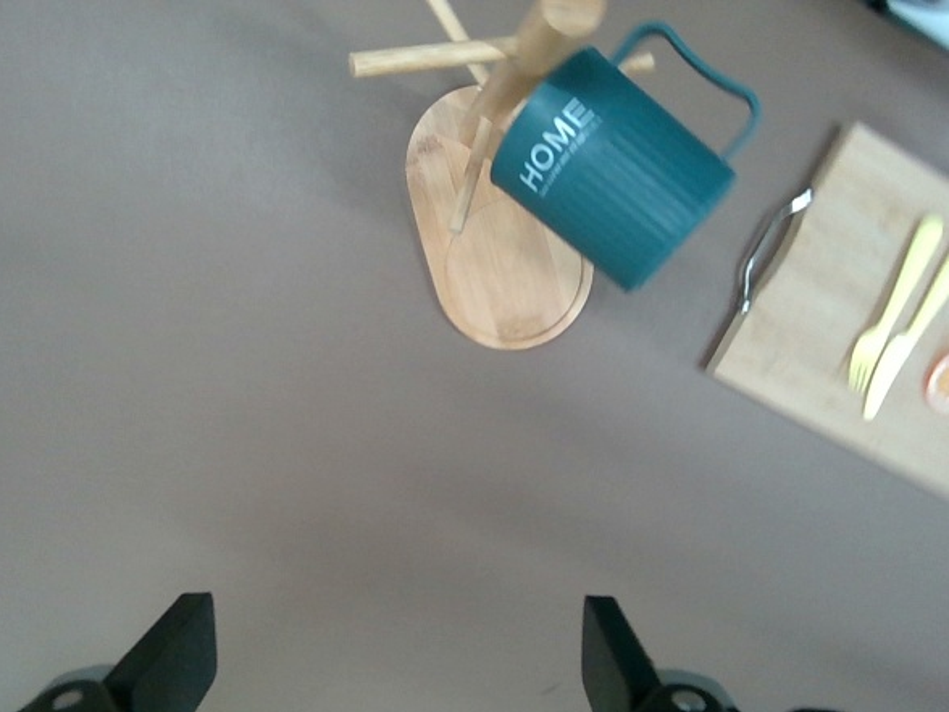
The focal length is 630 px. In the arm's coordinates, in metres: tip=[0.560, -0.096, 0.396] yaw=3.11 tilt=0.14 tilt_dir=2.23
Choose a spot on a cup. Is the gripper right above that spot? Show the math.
Cup: pixel (591, 157)
Where the gripper would land: (386, 378)
Offset right in the picture ~ 0.098 m
Offset up in the picture ~ 0.143 m
Picture right, in the arm's axes = (cos(yaw), sin(yaw)) = (cos(3.11), sin(3.11)) = (-1.000, 0.032)
Picture up, in the arm's axes = (-sin(yaw), cos(yaw)) = (-0.032, -1.000)
Move = offset right * picture right + offset up * picture up = 0.098 * (-1.000, 0.032) + 0.143 * (-0.032, -1.000) = (-0.103, -0.140) m
New position = tip + move = (0.560, -0.096) + (-0.103, -0.140) = (0.457, -0.236) m
Length of the move = sqrt((-0.103)**2 + (-0.140)**2) = 0.174 m
Lined up (within 0.02 m)? 0.174 >= 0.02, so no
